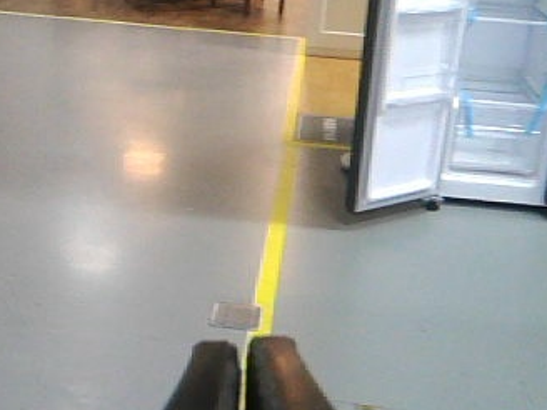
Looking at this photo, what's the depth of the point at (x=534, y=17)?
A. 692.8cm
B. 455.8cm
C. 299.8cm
C.

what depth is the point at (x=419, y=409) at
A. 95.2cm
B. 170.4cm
B.

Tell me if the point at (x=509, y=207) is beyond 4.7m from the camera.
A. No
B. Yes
A.

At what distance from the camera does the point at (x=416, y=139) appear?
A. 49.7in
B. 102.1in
B.

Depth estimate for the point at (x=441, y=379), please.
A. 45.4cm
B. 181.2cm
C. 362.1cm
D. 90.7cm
B.

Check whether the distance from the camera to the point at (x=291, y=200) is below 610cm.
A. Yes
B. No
A.

